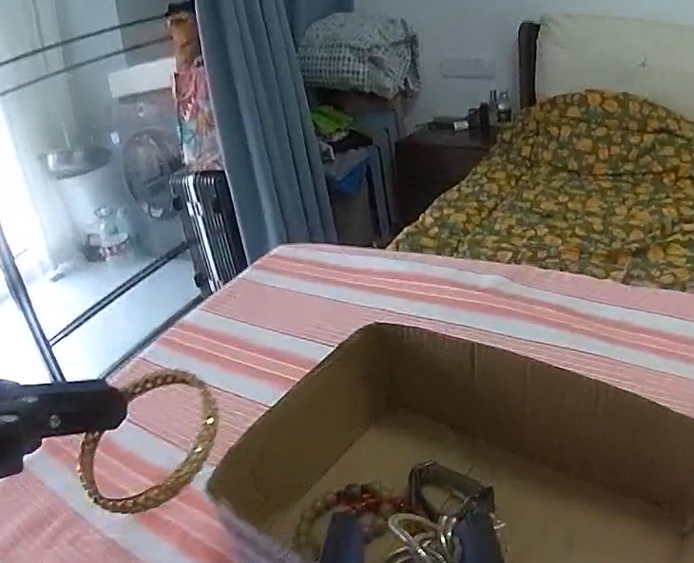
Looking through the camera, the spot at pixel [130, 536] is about 0.42 m away.
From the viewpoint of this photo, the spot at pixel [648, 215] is 1.51 m away.
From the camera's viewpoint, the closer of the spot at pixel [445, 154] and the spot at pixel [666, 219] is the spot at pixel [666, 219].
